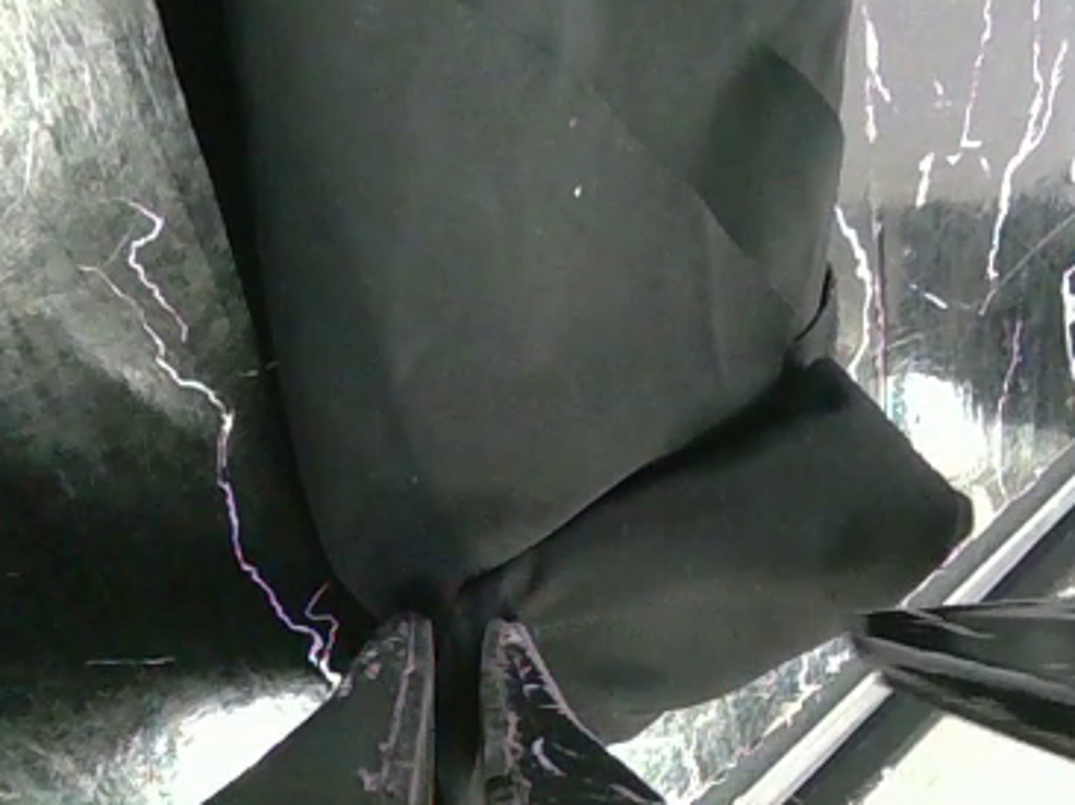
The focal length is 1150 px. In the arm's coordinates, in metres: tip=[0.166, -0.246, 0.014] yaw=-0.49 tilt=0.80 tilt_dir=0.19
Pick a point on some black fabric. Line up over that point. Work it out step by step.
Black fabric: pixel (541, 13)
Spot straight below the gripper: (462, 644)
Offset right in the picture ≈ 0.013 m
Offset up in the picture ≈ 0.076 m
Picture right, in the arm's axes = (cos(yaw), sin(yaw)) = (cos(-0.49), sin(-0.49)) = (0.882, -0.471)
Picture up, in the arm's axes = (-sin(yaw), cos(yaw)) = (0.471, 0.882)
Move = offset right × picture right + offset up × picture up = 0.013 × (0.882, -0.471) + 0.076 × (0.471, 0.882) = (0.047, 0.061) m
New position = tip + move = (0.166, -0.246) + (0.047, 0.061) = (0.213, -0.185) m
Distance to move = √(0.047² + 0.061²) = 0.077 m
Lined up before the move (within 0.02 m)? 0.077 ≥ 0.02, so no
